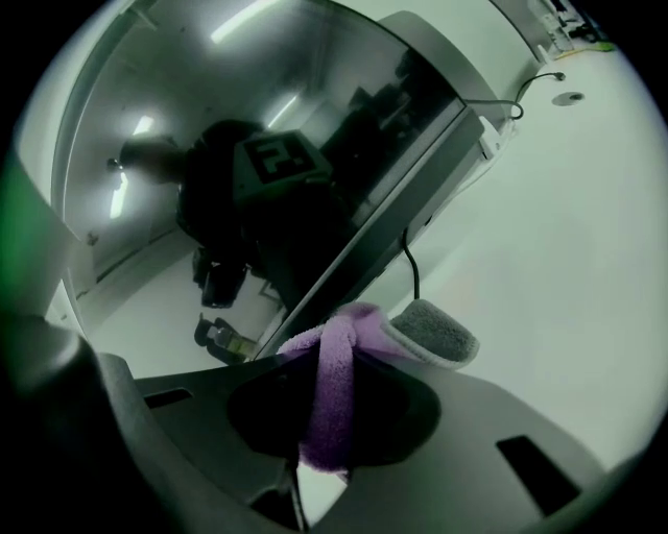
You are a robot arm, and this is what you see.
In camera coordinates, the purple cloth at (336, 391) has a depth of 80 mm.
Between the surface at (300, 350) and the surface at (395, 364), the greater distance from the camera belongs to the surface at (300, 350).
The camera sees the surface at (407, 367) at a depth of 69 mm.
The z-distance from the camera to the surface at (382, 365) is 74 mm.
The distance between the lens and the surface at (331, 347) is 96 mm.
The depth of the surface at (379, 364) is 76 mm.
